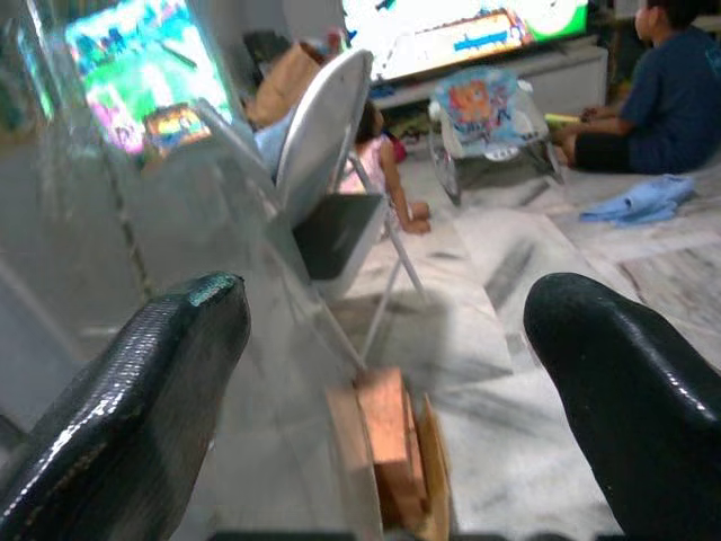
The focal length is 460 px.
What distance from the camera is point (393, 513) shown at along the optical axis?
810 millimetres

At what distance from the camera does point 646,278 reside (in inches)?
46.58

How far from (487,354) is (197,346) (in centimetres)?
108.7

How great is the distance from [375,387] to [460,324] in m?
0.412

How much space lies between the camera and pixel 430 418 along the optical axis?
0.948m

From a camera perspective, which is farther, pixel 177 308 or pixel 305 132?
pixel 305 132

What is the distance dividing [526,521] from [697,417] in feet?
2.863

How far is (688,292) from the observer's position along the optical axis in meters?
1.112

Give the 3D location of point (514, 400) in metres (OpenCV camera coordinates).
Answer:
(0.324, 0.282, 0.977)

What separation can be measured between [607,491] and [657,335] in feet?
0.100

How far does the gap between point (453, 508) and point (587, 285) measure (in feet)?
2.849

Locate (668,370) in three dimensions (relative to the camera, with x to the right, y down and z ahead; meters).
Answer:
(0.043, 0.014, 0.064)

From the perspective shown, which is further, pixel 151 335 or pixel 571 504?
pixel 571 504

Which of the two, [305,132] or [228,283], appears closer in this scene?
[228,283]

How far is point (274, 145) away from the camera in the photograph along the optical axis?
70.3 cm

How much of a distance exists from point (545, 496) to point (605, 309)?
0.885 meters

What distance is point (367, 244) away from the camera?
950 mm

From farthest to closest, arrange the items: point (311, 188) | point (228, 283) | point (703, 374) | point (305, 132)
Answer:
1. point (311, 188)
2. point (305, 132)
3. point (228, 283)
4. point (703, 374)

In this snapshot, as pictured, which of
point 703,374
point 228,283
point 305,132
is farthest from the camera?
point 305,132

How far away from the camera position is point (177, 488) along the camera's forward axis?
0.227 feet

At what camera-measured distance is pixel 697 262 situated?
1190 mm

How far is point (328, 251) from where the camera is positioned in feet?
2.978

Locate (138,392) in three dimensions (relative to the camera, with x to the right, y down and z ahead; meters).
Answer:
(-0.029, 0.016, 0.060)
